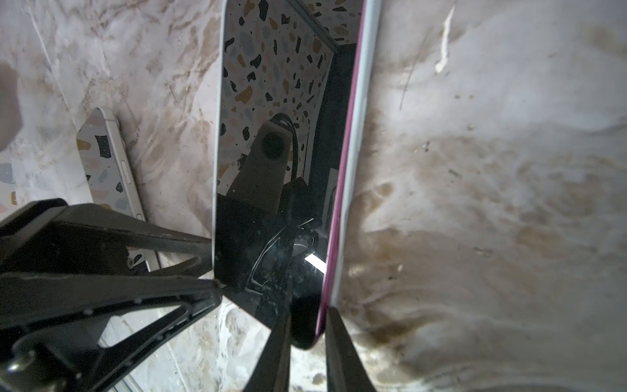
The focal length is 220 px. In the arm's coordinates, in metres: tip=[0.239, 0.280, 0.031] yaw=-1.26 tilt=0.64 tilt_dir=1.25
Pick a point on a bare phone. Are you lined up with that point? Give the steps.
Bare phone: at (297, 52)
Where the gripper would land if it went straight down: (309, 317)
Offset right in the picture ≈ -0.008 m
Offset up in the picture ≈ 0.106 m
Picture right, in the arm's axes = (cos(yaw), sin(yaw)) = (cos(-1.26), sin(-1.26)) = (0.306, -0.952)
Picture up, in the arm's axes = (-sin(yaw), cos(yaw)) = (0.952, 0.306)
Move = offset right × picture right + offset up × picture up = -0.008 × (0.306, -0.952) + 0.106 × (0.952, 0.306) = (0.098, 0.040) m
New position = tip + move = (0.239, 0.280) + (0.098, 0.040) = (0.337, 0.320) m
Length of the move = √(0.098² + 0.040²) = 0.106 m
Lined up (within 0.02 m)? 0.106 ≥ 0.02, so no
